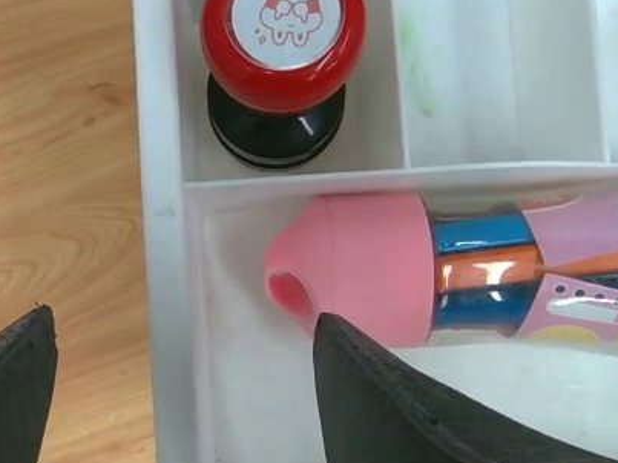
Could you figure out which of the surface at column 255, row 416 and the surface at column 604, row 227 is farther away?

The surface at column 255, row 416

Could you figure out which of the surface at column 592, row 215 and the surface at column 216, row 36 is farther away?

The surface at column 592, row 215

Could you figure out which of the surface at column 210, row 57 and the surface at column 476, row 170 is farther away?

The surface at column 476, row 170

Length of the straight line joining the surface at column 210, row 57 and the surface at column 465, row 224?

Around 7.9 cm

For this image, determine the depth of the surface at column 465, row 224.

Around 17.7 cm

